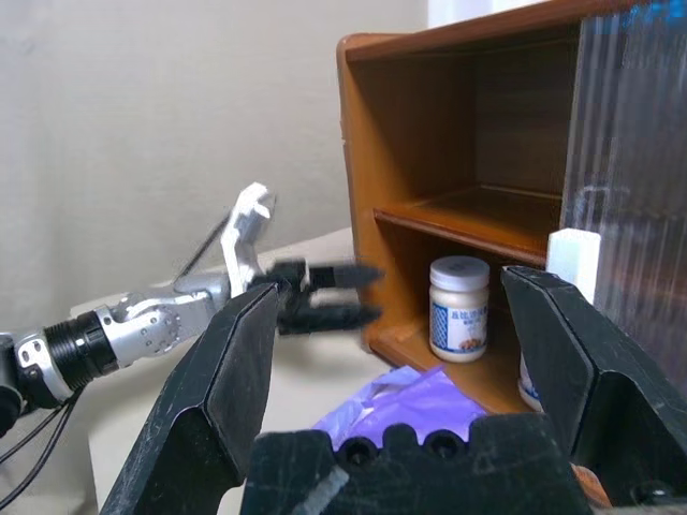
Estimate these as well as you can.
Operator: farther from camera: the spot at pixel (678, 362) or the spot at pixel (216, 293)?
Robot: spot at pixel (216, 293)
Operator: farther from camera: the spot at pixel (228, 105) or the spot at pixel (529, 306)?
Robot: spot at pixel (228, 105)
Operator: farther from camera: the spot at pixel (172, 340) or the spot at pixel (100, 204)?
Robot: spot at pixel (100, 204)
Operator: The spot at pixel (117, 172) is how far from the camera? [inches] Leave out the unit.
Robot: 28.8
